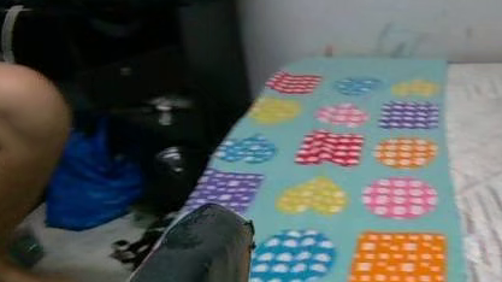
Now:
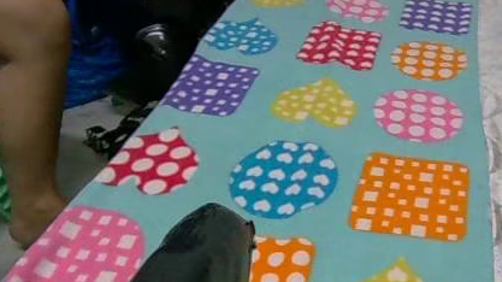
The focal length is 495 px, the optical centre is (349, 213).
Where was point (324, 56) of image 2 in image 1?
[317, 158]
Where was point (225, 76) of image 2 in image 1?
[236, 183]
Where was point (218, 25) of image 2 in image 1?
[227, 143]
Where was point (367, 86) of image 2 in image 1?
[355, 178]
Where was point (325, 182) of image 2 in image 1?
[325, 259]
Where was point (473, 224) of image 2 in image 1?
[452, 280]
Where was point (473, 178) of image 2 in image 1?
[450, 243]
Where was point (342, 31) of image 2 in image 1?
[331, 137]
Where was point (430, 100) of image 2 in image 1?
[409, 184]
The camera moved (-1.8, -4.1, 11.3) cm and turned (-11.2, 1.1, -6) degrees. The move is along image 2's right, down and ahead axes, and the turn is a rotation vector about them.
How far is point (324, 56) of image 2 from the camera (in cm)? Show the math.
Match in image 1: (317, 158)
Lens distortion: small
Corrected for the turn = (317, 158) rotated by (11.2, -1.1, 6) degrees = (317, 53)
Parallax in x = 317 - 324 = -7 px, too small to triangulate
Depth by eye ≈ 80.6 cm
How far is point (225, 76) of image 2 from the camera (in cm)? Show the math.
Match in image 1: (236, 183)
Lens distortion: small
Corrected for the turn = (236, 183) rotated by (11.2, -1.1, 6) degrees = (231, 70)
Parallax in x = 231 - 225 = 6 px, too small to triangulate
Depth by eye ≈ 75.3 cm
